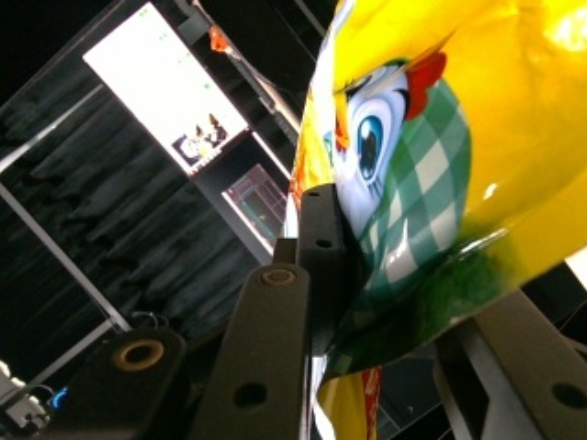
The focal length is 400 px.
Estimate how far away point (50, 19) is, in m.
1.38
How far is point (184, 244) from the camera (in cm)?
256.4
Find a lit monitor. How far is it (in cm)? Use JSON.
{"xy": [166, 87], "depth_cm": 205.1}
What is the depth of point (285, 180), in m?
2.04
